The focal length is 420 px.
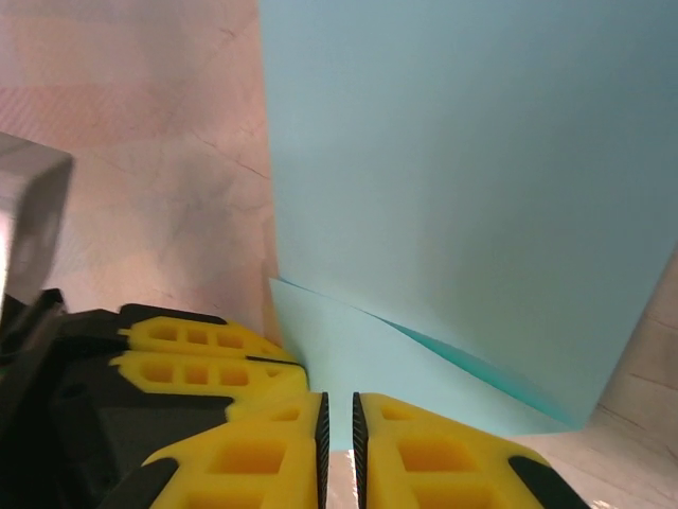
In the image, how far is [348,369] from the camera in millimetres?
138

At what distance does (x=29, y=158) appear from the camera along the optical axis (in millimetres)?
102

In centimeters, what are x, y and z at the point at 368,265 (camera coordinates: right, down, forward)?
(1.0, 0.3, 11.7)

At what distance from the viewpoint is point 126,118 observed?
198 mm

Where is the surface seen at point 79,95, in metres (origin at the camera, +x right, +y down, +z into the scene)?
(-0.143, -0.090, 0.233)

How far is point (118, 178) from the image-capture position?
0.231m

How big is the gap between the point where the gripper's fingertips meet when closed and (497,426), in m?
0.041

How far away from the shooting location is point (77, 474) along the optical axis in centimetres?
12.0

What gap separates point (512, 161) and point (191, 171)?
0.130 meters

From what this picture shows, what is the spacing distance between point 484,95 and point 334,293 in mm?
72

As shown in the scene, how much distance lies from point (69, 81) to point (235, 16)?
0.169 m

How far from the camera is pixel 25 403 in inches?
4.25

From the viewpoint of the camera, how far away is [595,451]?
0.286 feet

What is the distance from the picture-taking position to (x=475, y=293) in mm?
96

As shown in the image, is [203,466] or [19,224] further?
[19,224]

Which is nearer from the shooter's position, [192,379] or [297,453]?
[297,453]

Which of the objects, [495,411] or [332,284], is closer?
[495,411]

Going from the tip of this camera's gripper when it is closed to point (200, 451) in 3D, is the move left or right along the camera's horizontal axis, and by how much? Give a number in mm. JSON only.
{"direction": "left", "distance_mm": 22}

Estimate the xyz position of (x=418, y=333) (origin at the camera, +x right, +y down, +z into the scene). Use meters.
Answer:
(0.023, 0.021, 0.111)

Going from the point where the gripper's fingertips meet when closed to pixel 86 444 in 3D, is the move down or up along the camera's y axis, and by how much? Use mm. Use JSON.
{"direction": "down", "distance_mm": 18}

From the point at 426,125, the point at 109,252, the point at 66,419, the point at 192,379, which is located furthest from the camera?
the point at 109,252

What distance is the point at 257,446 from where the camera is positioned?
0.226ft

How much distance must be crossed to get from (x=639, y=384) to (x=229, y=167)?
0.132 meters

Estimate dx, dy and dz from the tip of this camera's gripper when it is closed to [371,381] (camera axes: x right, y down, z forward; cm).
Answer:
(1.0, 0.4, 3.8)

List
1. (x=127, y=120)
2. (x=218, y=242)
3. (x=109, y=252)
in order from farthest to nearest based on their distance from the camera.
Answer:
1. (x=109, y=252)
2. (x=127, y=120)
3. (x=218, y=242)

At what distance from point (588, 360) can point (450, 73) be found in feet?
0.209

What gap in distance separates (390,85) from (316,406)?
7.1cm
